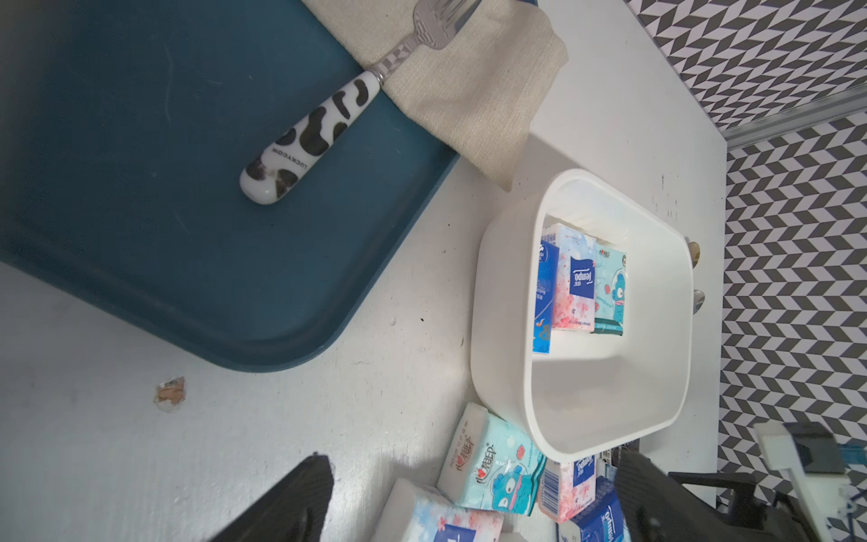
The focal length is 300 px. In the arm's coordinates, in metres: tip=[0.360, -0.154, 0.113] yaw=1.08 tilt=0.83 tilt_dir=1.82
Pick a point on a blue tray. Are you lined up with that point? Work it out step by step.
Blue tray: pixel (141, 211)
Going straight down, the gripper lands at: (350, 391)
Offset right in the image ≈ -0.083 m
Offset up in the image ≈ 0.078 m
Image right, in the arm's axes = (cos(yaw), sin(yaw)) = (cos(1.08), sin(1.08)) = (0.471, 0.882)
Image up, in the arm's axes = (-sin(yaw), cos(yaw)) = (-0.882, 0.471)
Move = offset right × image right + offset up × image up = -0.083 × (0.471, 0.882) + 0.078 × (-0.882, 0.471) = (-0.108, -0.036) m
New position = tip + move = (0.360, -0.154) + (-0.108, -0.036) = (0.252, -0.190) m
Distance to move = √((-0.108)² + (-0.036)²) = 0.114 m
Lined up (within 0.02 m)? 0.114 ≥ 0.02, so no
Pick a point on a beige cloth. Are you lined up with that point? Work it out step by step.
Beige cloth: pixel (468, 70)
Going straight down, the gripper lands at: (350, 391)
Offset right in the image ≈ 0.062 m
Offset up in the image ≈ 0.182 m
Image right, in the arm's axes = (cos(yaw), sin(yaw)) = (cos(1.08), sin(1.08)) = (0.471, 0.882)
Image up, in the arm's axes = (-sin(yaw), cos(yaw)) = (-0.882, 0.471)
Move = offset right × image right + offset up × image up = 0.062 × (0.471, 0.882) + 0.182 × (-0.882, 0.471) = (-0.131, 0.140) m
New position = tip + move = (0.360, -0.154) + (-0.131, 0.140) = (0.229, -0.014) m
Distance to move = √((-0.131)² + 0.140²) = 0.192 m
Lined up (within 0.02 m)? 0.192 ≥ 0.02, so no
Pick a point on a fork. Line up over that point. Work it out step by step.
Fork: pixel (328, 122)
Going straight down, the gripper lands at: (350, 391)
Offset right in the image ≈ -0.021 m
Offset up in the image ≈ 0.124 m
Image right, in the arm's axes = (cos(yaw), sin(yaw)) = (cos(1.08), sin(1.08)) = (0.471, 0.882)
Image up, in the arm's axes = (-sin(yaw), cos(yaw)) = (-0.882, 0.471)
Move = offset right × image right + offset up × image up = -0.021 × (0.471, 0.882) + 0.124 × (-0.882, 0.471) = (-0.119, 0.040) m
New position = tip + move = (0.360, -0.154) + (-0.119, 0.040) = (0.241, -0.114) m
Distance to move = √((-0.119)² + 0.040²) = 0.126 m
Lined up before the move (within 0.02 m)? 0.126 ≥ 0.02, so no
